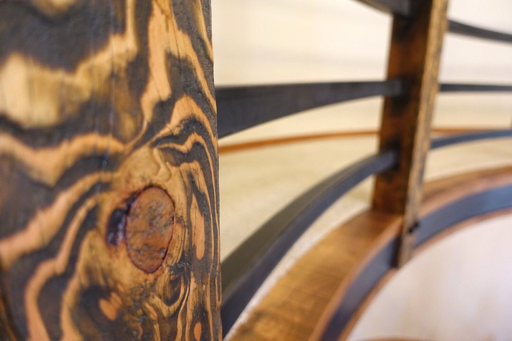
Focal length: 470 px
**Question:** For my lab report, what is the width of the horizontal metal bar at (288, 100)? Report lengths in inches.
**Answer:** 1.3 inches

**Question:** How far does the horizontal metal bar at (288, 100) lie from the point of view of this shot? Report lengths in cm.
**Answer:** 56.3 centimeters

